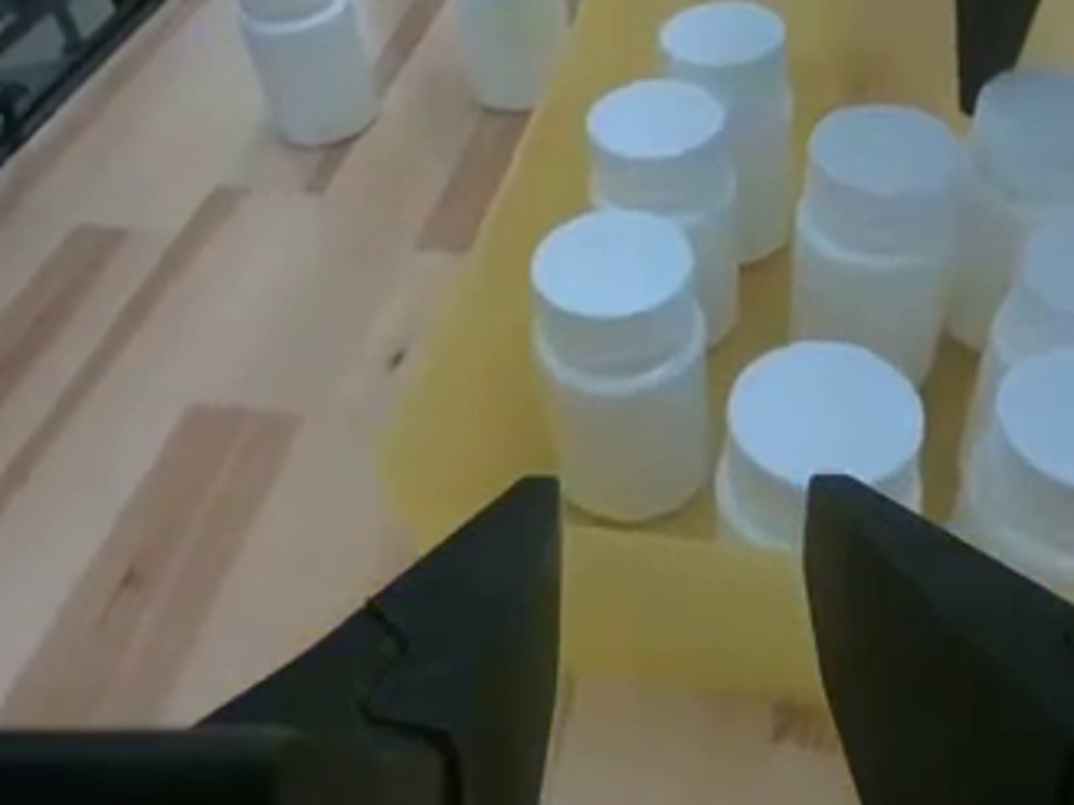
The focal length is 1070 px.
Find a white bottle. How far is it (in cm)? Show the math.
Position in the image: (306, 47)
Edges: (249, 53), (356, 21)
Apparent size = √((356 - 249)² + (53 - 21)²) = 112 px
True size ≈ 3.9 cm
Distance = focal length × true size / apparent size = 1070 × 3.9 / 112 = 37.3 cm
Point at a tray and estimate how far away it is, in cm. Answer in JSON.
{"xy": [679, 616], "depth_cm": 20.5}
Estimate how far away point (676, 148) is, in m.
0.258
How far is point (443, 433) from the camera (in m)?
0.224
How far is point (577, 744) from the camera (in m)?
0.228
